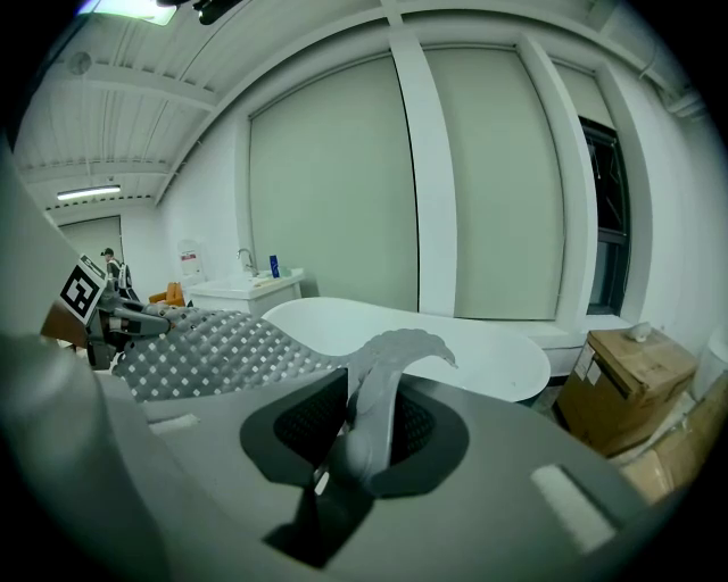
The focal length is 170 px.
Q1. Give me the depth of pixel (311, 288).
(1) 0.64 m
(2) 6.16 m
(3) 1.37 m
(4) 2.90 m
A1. 3

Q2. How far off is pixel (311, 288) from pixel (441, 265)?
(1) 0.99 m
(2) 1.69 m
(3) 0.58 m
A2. 1

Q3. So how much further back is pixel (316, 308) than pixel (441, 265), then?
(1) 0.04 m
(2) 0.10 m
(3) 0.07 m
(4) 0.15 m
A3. 4

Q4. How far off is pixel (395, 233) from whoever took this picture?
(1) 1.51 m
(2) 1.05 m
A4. 2

